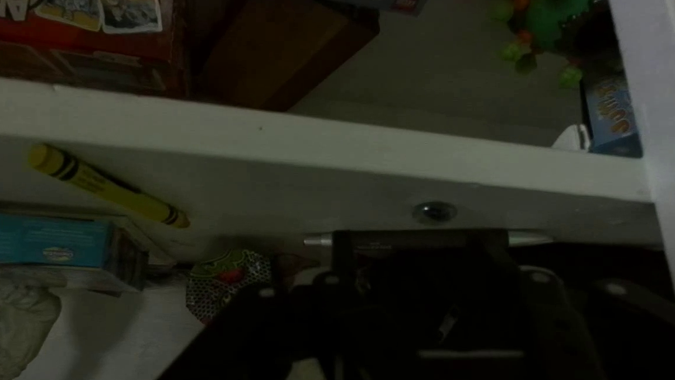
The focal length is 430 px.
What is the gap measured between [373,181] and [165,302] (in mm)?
412

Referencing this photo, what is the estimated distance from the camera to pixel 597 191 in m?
0.184

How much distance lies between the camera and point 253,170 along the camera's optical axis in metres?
0.163

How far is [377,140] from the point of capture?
0.548 ft

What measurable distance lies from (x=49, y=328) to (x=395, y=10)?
1.241ft

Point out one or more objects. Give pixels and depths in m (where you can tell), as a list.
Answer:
- dark pen (401, 240): 0.235 m
- teal box (32, 239): 0.191 m
- yellow crayon (108, 187): 0.164 m
- pale figurine (2, 331): 0.294 m
- clear round bead (435, 212)

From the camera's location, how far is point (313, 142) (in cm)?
16.1

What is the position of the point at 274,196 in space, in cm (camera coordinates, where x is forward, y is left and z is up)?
(19.0, 2.8, -0.3)

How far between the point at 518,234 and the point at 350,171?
119 mm

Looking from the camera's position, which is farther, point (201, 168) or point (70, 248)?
point (70, 248)

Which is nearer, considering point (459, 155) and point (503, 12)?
point (459, 155)

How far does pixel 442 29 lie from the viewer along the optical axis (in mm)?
476

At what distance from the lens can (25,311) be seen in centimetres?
29.7

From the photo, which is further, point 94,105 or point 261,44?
point 261,44

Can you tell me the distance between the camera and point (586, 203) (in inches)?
7.57

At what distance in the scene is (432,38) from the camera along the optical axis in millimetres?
487

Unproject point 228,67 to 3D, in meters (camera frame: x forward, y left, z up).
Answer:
(0.515, 0.130, 0.146)

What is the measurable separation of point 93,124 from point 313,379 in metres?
0.223
